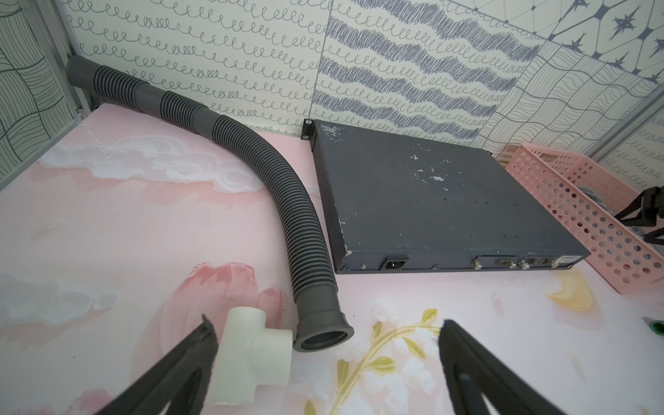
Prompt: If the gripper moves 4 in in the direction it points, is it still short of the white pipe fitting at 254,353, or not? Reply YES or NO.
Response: NO

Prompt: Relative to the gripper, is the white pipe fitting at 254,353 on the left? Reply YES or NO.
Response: YES

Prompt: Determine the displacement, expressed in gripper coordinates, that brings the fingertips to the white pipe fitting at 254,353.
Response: left by 2.3 in; down by 3.8 in; forward by 2.1 in

